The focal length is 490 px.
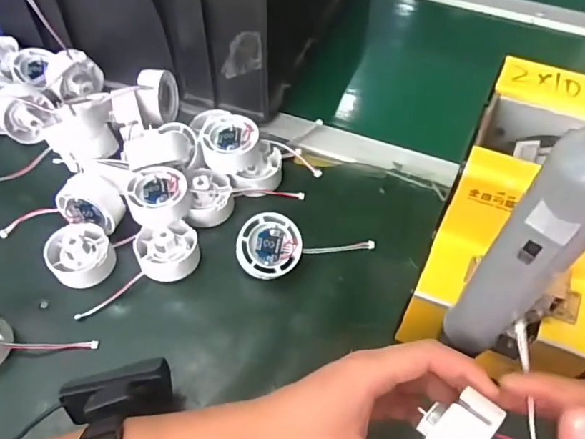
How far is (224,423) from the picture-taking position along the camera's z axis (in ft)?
0.891

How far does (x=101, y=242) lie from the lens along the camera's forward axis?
1.466 feet

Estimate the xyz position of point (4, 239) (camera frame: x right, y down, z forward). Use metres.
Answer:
(-0.277, 0.021, 0.472)

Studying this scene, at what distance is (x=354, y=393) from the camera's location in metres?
0.254

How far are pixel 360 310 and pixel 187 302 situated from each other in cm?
15.3

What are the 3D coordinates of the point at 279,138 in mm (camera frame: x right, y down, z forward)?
(-14, -81, 541)

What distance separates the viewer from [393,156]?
1.746 feet

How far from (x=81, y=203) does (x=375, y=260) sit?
0.268m

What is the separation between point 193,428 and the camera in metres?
0.281

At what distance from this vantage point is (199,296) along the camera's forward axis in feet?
1.426

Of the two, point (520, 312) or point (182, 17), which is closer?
point (520, 312)

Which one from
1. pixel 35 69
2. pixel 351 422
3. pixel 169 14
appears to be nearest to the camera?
pixel 351 422

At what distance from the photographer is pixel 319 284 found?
0.425m

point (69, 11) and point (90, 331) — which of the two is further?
point (69, 11)

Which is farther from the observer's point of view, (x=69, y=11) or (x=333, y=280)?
(x=69, y=11)

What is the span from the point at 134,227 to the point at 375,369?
274 millimetres

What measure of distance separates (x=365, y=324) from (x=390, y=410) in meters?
0.119

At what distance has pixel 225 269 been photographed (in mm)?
452

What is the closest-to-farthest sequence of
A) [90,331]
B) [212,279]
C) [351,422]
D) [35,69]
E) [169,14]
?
[351,422] → [90,331] → [212,279] → [169,14] → [35,69]

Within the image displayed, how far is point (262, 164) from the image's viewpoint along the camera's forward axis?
1.653 feet

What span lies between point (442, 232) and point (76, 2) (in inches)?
18.20

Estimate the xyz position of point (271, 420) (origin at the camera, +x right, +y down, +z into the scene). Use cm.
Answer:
(-1.2, 11.3, 26.1)

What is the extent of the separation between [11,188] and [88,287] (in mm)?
154
